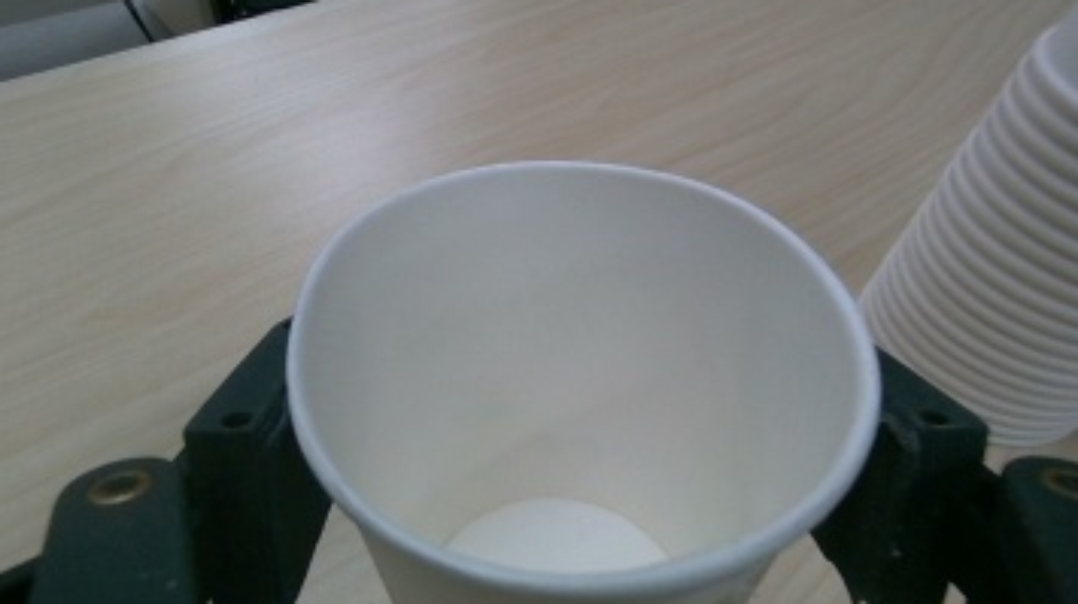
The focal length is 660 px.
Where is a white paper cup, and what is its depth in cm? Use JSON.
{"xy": [584, 368], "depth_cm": 11.0}
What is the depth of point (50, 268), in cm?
23.7
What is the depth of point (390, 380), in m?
0.093
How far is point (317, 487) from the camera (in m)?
0.083
